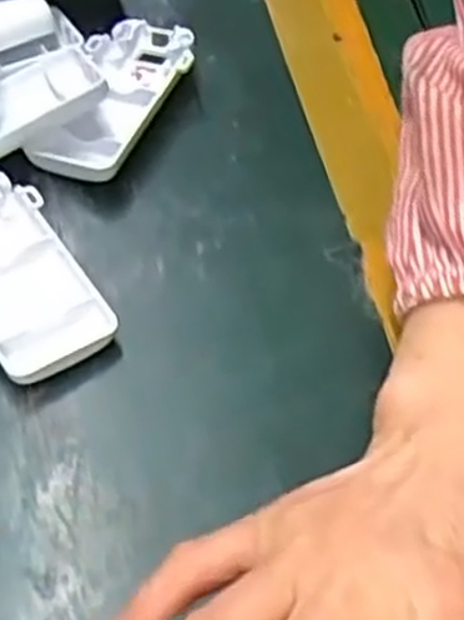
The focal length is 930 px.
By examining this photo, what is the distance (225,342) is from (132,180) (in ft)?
0.30

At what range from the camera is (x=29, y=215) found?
0.38m

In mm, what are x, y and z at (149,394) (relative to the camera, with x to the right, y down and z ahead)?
(-30, 30, 342)

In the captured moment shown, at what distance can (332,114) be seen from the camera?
43.3 cm

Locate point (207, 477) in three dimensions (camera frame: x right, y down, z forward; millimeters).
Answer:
(-9, 57, 328)

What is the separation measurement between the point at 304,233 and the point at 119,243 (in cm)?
7.7

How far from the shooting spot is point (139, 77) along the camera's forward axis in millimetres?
424

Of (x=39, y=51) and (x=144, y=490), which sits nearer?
(x=144, y=490)

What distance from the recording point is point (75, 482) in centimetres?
32.4

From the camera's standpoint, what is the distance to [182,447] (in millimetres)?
333

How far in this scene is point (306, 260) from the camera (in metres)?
0.38

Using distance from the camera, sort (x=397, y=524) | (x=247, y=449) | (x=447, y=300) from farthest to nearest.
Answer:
(x=247, y=449), (x=447, y=300), (x=397, y=524)

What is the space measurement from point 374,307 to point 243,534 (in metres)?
0.13

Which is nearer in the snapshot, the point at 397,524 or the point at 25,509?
the point at 397,524

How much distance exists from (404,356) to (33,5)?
0.24m

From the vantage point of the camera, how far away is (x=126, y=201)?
395 mm

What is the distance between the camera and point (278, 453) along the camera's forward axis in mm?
334

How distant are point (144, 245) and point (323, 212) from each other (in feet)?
0.26

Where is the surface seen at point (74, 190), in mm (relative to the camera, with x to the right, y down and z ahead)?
(-67, -51, 394)

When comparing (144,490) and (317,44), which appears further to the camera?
(317,44)

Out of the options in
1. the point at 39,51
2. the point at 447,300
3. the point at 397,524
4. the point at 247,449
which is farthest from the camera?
the point at 39,51

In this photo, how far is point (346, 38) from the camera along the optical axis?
1.483ft

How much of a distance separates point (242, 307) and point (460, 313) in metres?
0.10
